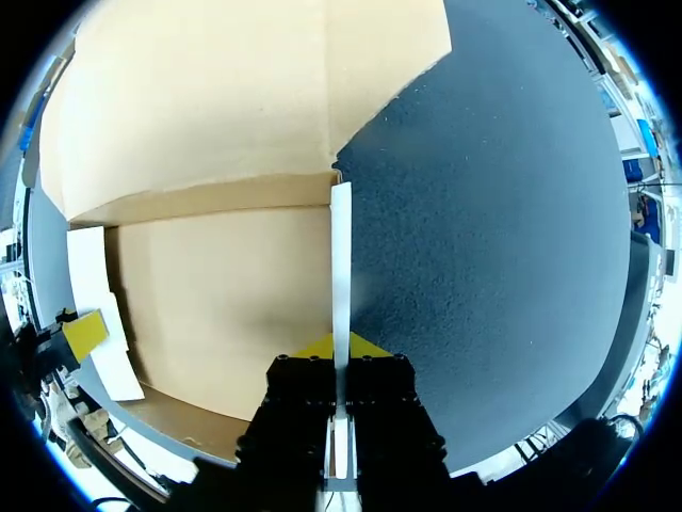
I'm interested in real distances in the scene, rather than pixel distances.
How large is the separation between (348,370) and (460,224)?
8.8cm

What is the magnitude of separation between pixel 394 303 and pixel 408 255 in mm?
25

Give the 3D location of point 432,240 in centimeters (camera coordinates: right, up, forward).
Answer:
(4.4, 0.8, 10.5)

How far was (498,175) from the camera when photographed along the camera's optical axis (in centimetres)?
10.2

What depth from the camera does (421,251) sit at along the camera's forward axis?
0.105 meters

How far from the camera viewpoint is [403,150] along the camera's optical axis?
100 millimetres

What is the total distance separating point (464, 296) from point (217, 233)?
132mm

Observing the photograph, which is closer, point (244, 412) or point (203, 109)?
point (203, 109)

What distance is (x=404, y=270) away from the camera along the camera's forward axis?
10.6 cm

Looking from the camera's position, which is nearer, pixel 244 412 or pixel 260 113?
pixel 260 113

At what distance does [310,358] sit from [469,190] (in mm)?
111

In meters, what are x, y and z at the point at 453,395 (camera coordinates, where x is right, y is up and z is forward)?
(0.074, -0.093, 0.116)

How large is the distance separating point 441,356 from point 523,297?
0.069m

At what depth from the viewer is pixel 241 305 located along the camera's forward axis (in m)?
0.102

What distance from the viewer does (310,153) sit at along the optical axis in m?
0.092

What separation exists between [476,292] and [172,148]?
0.634 ft

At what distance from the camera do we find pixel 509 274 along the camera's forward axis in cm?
10.8

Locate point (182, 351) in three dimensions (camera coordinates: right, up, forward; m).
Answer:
(-0.100, -0.059, 0.105)

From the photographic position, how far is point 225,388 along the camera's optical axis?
0.353 feet

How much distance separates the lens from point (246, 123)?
9.0cm
